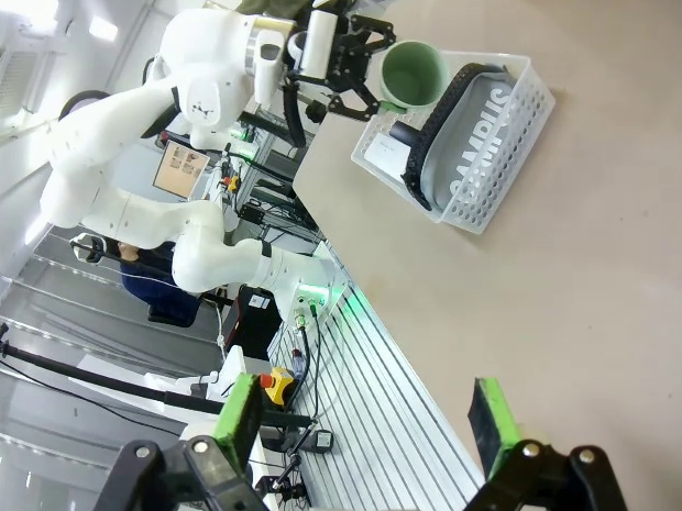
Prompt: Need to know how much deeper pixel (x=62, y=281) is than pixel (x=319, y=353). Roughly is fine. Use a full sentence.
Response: Along the optical axis, pixel (x=62, y=281) is offset behind pixel (x=319, y=353) by 201cm.

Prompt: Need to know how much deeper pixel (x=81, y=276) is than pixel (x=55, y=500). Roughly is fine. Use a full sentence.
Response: Along the optical axis, pixel (x=81, y=276) is offset behind pixel (x=55, y=500) by 128cm.

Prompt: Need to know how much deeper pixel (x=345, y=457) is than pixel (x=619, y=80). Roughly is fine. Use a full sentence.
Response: Along the optical axis, pixel (x=345, y=457) is offset behind pixel (x=619, y=80) by 41cm.

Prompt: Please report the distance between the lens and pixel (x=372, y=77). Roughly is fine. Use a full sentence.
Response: The distance from the camera to pixel (x=372, y=77) is 88cm.

